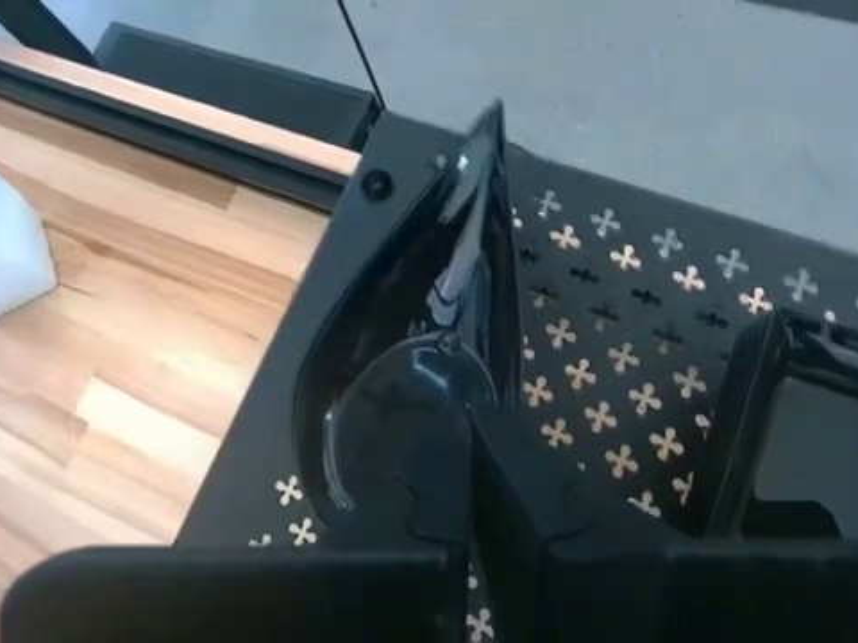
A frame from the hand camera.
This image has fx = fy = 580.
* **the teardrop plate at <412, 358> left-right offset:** 1.1 centimetres left.
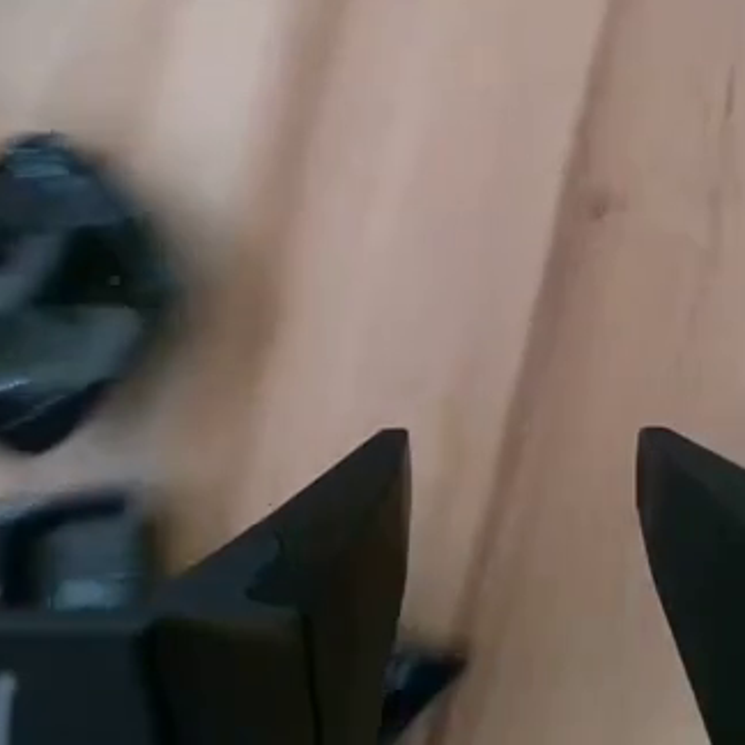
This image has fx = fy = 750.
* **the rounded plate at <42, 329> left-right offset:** 12.3 centimetres left.
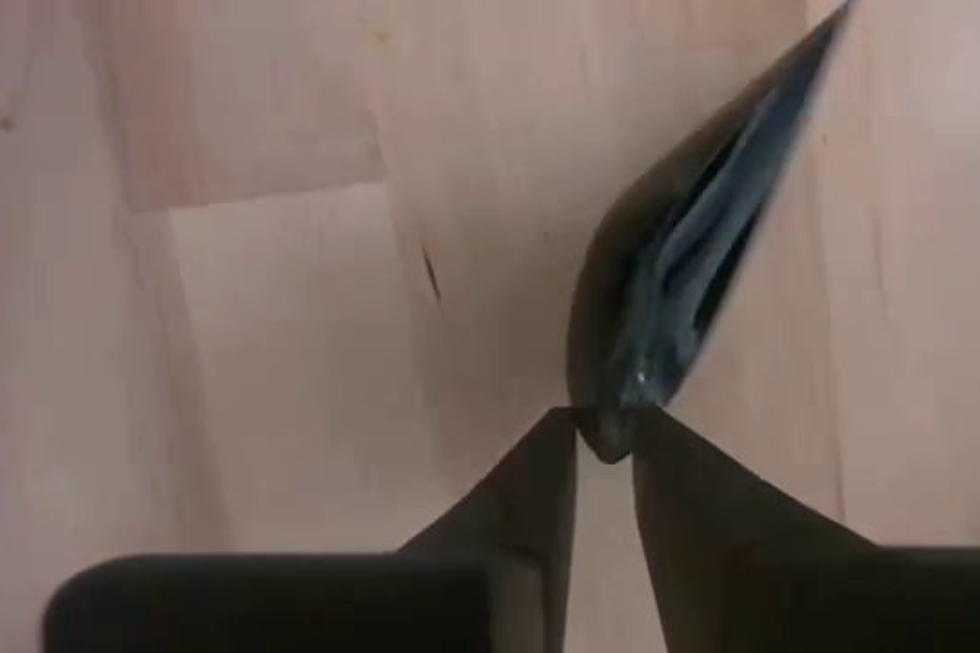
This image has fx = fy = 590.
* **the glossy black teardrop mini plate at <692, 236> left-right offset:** 1.4 centimetres right.
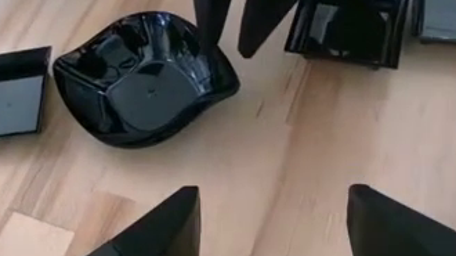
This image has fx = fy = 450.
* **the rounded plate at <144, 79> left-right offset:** 6.5 centimetres left.
